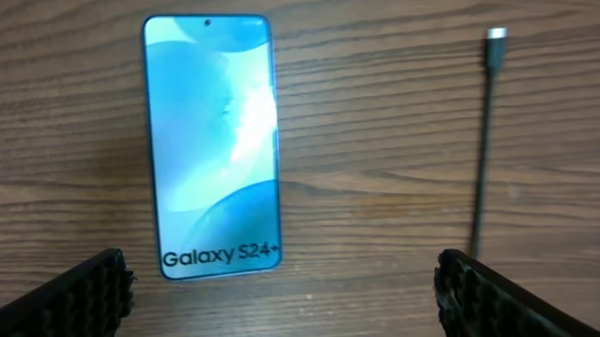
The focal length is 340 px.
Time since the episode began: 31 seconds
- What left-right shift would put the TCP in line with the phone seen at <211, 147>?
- 3.6cm to the left
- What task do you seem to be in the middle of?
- It isn't clear, but I may be about to pick up or connect the phone and the cable on the table.
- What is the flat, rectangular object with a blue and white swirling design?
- a phone
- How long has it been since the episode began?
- It has been 31 seconds since the episode began.
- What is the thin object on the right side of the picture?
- a dark cable
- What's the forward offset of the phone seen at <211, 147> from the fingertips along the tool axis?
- 11.5cm
